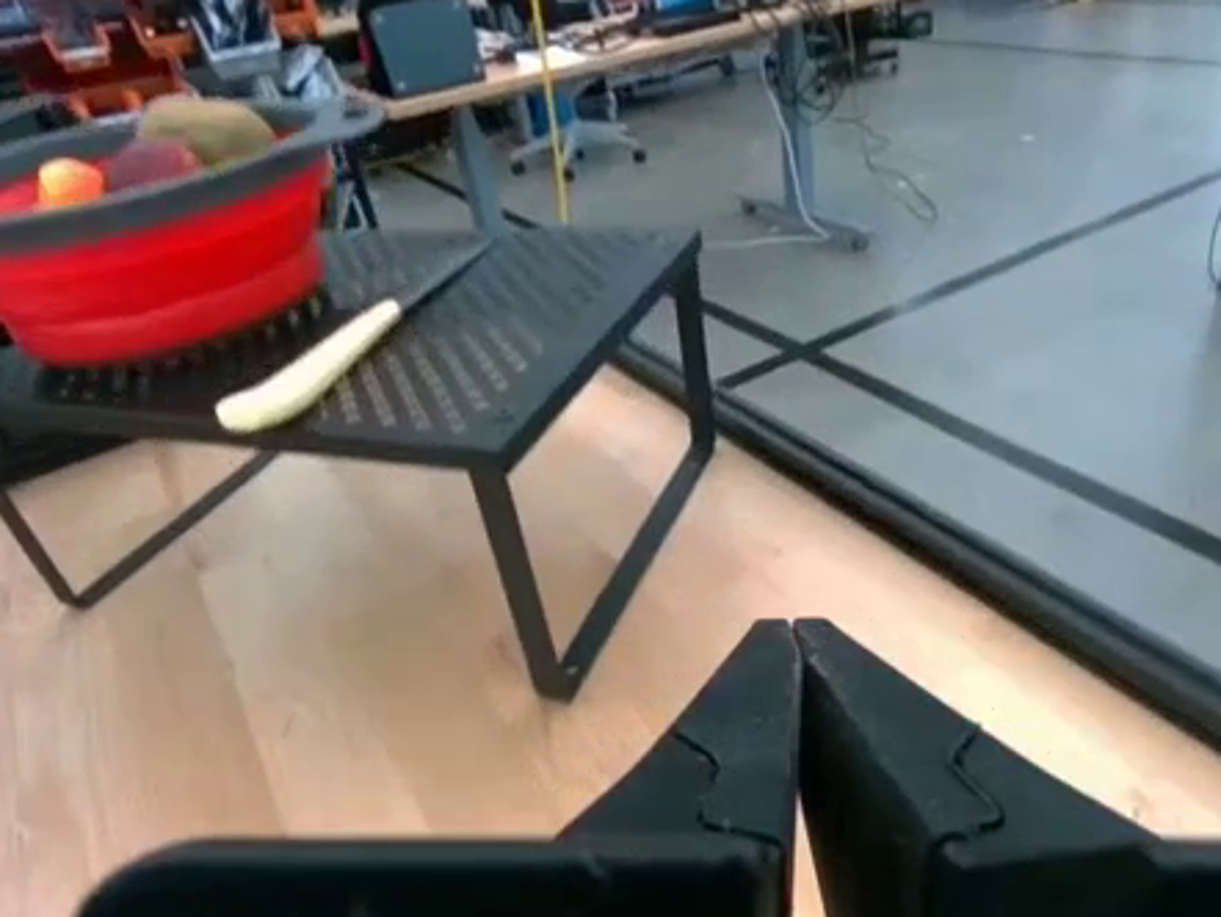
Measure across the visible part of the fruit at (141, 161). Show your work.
Physical span ≈ 4.2 cm
Edge pixels: (102, 170), (191, 151)
Span in the image = √((191 - 102)² + (170 - 151)²) = 91 px
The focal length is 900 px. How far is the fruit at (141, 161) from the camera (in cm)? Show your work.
Distance from the camera = focal length × physical span / span in the image = 900 × 4.2 / 91 = 41.5 cm
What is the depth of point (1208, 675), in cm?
34.7
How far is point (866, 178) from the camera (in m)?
3.704
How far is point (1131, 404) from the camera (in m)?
2.092
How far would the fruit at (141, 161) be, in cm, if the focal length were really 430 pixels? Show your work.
Distance from the camera = focal length × physical span / span in the image = 430 × 4.2 / 91 = 19.8 cm
